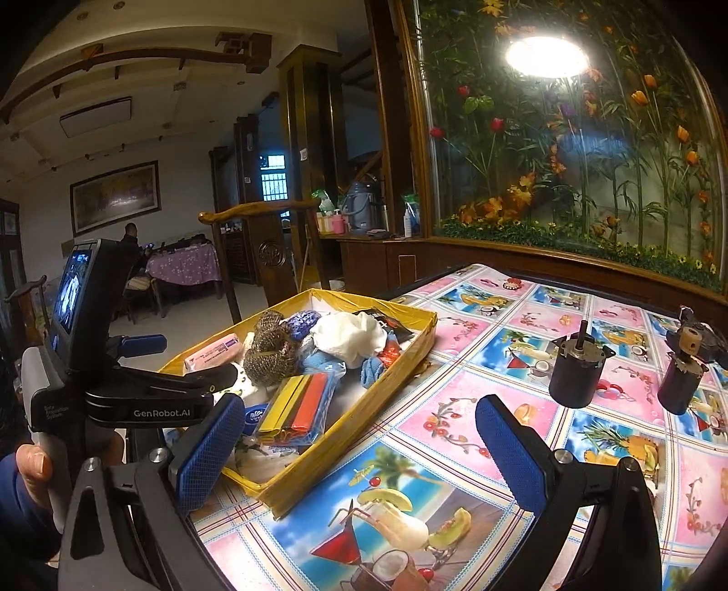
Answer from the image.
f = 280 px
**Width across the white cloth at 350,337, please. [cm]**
About 7.3 cm.

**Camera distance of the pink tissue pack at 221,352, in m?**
The pink tissue pack at 221,352 sits about 0.300 m away.

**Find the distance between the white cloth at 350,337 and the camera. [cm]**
That's 28.0 cm.

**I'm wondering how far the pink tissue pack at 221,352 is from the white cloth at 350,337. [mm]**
157 mm

